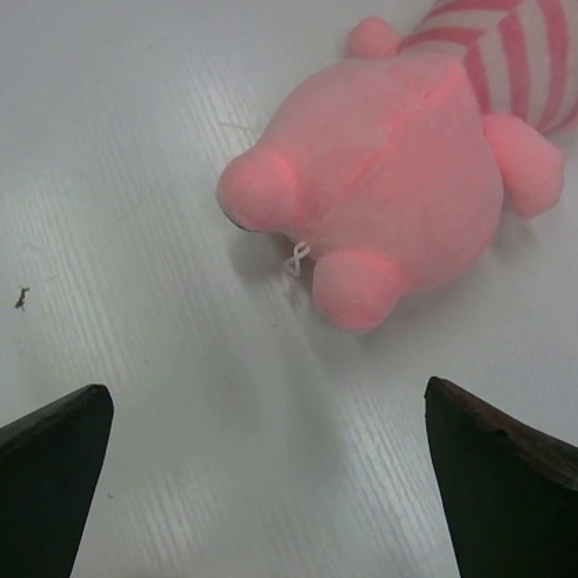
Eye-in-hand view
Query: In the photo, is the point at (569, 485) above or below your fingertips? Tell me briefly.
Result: In the photo, the point at (569, 485) is below the fingertips.
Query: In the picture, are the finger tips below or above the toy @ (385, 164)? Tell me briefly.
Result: In the picture, the finger tips are below the toy @ (385, 164).
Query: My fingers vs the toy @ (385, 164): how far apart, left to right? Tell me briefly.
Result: Approximately 4.6 centimetres right.
